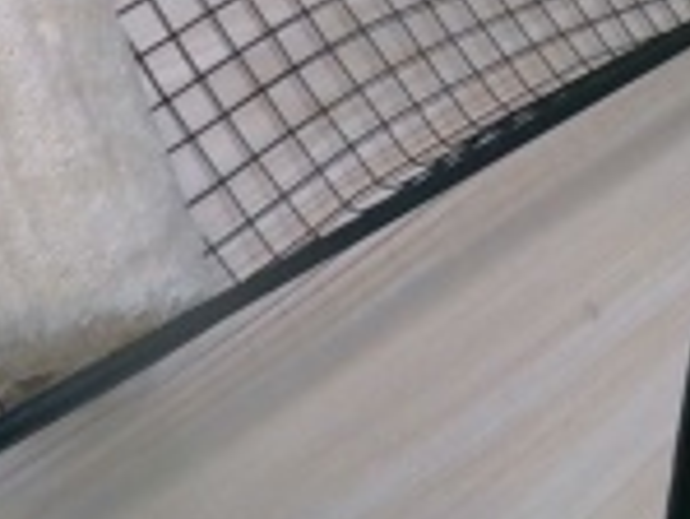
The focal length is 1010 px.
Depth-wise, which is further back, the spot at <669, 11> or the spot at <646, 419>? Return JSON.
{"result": "spot at <669, 11>"}
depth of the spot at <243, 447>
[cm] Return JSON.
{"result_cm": 23.7}
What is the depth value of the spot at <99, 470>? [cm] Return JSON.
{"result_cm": 21.8}
